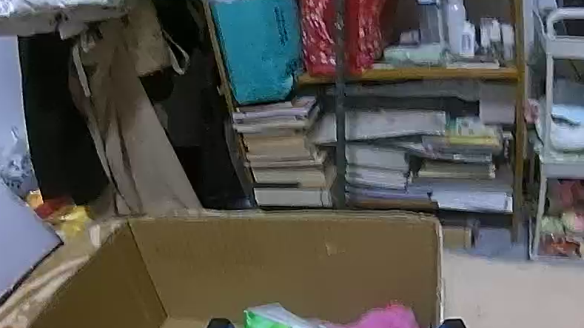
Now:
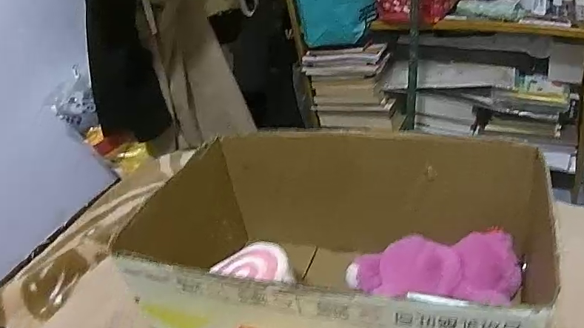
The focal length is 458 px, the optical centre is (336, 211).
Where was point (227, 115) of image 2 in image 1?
[162, 175]
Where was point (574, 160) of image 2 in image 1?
[511, 199]
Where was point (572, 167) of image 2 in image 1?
[509, 206]
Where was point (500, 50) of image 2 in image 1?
[429, 96]
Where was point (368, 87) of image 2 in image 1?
[298, 142]
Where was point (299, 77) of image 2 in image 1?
[231, 134]
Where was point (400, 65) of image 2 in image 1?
[329, 117]
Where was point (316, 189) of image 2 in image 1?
[223, 269]
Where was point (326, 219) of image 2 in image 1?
[237, 297]
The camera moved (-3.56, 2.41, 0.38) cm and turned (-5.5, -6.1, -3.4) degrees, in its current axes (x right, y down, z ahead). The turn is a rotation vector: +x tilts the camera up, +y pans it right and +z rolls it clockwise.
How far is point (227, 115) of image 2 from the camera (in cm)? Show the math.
In image 1: (162, 175)
Lens distortion: too large to triangulate
Depth by eye ~ 113.3 cm
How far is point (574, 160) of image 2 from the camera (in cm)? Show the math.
In image 1: (511, 199)
Lens distortion: too large to triangulate
Depth by eye ~ 94.3 cm
